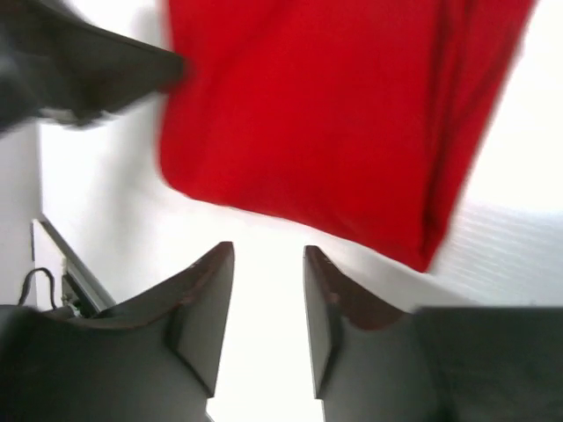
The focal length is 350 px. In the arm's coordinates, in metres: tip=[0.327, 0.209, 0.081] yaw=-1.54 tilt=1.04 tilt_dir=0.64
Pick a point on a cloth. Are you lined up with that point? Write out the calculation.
Cloth: pixel (332, 116)
Spot straight below the gripper: (342, 239)
Error right in the image ≈ -0.005 m
Error up in the image ≈ 0.066 m
Image right, in the arm's axes = (cos(yaw), sin(yaw)) = (cos(-1.54), sin(-1.54)) = (0.031, -1.000)
Image up, in the arm's axes = (-sin(yaw), cos(yaw)) = (1.000, 0.031)
Move = error right × image right + error up × image up = -0.005 × (0.031, -1.000) + 0.066 × (1.000, 0.031) = (0.066, 0.007) m
Target = tip + move = (0.327, 0.209) + (0.066, 0.007) = (0.393, 0.216) m
Length of the move = √(0.066² + 0.007²) = 0.066 m
Lined up (within 0.02 m)? 0.066 ≥ 0.02, so no
